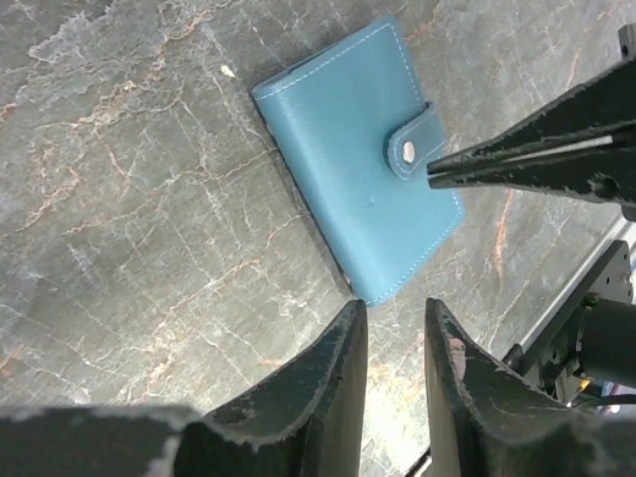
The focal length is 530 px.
Measure the straight-line distance from pixel <322, 253> to pixel <626, 91>. In centimeters, please. About 13.6 cm, straight-line.
What is the distance between the camera and pixel <273, 45>? In centimeters, please. Roughly 20.9 cm.
Can you tell me which is farther away, pixel <580, 384> or pixel <201, 69>? That would be pixel <580, 384>.
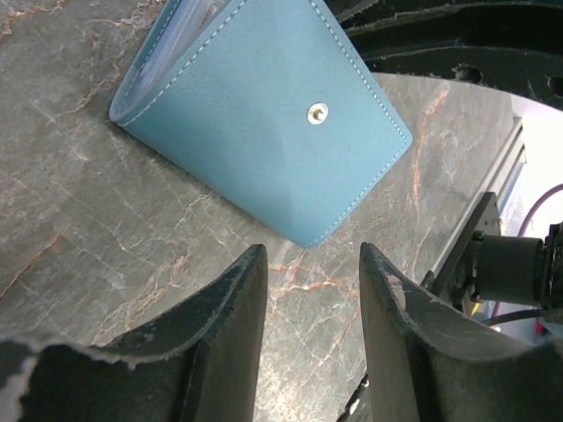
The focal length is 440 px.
Measure the straight-line distance from pixel <211, 361> to pixel <285, 331>. In centimeters, please. About 14.9 cm, straight-line.
What is the distance between the camera and pixel <285, 331>? In centimeters, please. Roughly 21.4 cm.
Can you tell me which is farther away, pixel <58, 317> or pixel <513, 294>? That would be pixel <513, 294>.
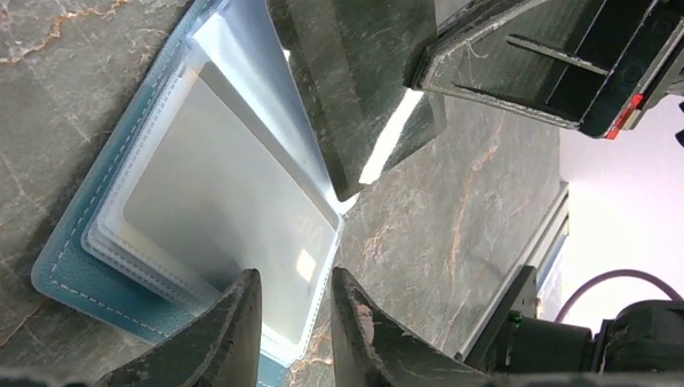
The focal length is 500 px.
Measure the straight-line distance from pixel <586, 162> to pixel <315, 164>. In centimeters, please. About 54.4 cm, straight-line.
What is the distance between the camera and pixel <315, 129>? In centimeters, please. Roughly 16.0 cm.
Can you tell me which is farther away, pixel <248, 99> or pixel <586, 162>? That would be pixel <586, 162>.
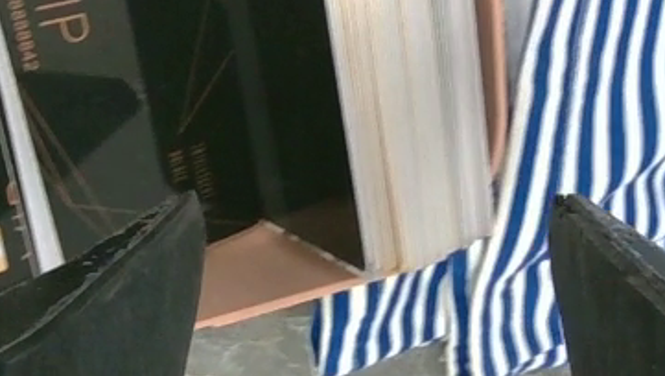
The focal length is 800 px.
Measure the straight-line distance from pixel <70, 299> to pixel <376, 137>. In centimeters, please. About 8.9 cm, straight-line.
What is the distance between the camera and pixel <509, 93>? In centimeters, please. Roughly 21.2 cm.
Can you tell me which is farther away, pixel <376, 137> or pixel <315, 268>? That would be pixel <315, 268>.
